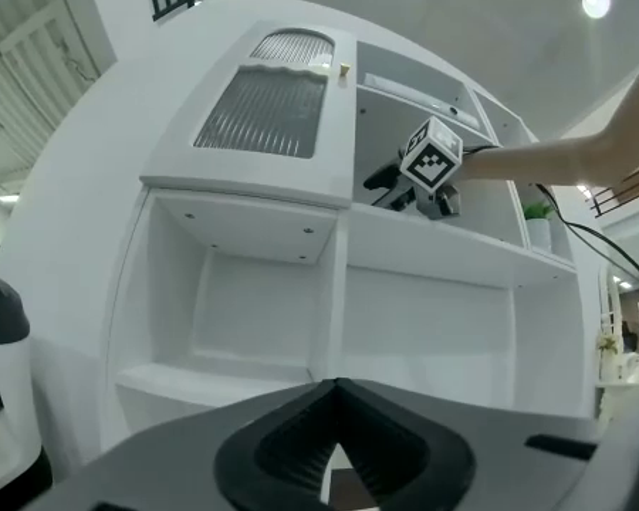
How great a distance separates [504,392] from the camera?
466 mm

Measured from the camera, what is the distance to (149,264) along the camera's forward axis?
0.262 metres

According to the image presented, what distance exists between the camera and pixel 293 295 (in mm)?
471

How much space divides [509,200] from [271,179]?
1.666 feet

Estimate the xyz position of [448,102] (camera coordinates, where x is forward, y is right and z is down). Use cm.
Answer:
(61.1, 44.5, -55.5)

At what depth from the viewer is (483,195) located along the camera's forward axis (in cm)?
47.1

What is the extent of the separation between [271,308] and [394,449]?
423 millimetres

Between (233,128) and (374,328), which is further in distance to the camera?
(374,328)

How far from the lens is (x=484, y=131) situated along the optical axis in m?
0.464

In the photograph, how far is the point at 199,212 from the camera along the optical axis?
0.970ft

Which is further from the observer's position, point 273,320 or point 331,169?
point 273,320

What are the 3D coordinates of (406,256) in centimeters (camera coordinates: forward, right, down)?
(42.2, 18.0, 0.0)

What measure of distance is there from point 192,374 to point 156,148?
13.25 inches

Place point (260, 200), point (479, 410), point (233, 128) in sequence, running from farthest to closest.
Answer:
point (233, 128)
point (260, 200)
point (479, 410)

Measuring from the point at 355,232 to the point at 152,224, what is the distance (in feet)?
0.992

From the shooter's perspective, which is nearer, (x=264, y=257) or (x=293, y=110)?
(x=293, y=110)

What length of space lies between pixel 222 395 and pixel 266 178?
10.74 inches

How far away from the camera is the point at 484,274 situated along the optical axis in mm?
474

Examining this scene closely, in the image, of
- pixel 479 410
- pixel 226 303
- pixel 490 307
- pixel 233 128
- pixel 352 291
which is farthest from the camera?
pixel 490 307

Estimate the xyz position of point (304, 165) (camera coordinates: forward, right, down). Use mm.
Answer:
(284, -21, -123)

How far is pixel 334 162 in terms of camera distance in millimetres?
294

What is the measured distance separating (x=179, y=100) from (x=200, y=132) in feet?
2.024

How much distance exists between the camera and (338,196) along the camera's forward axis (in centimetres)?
27.6
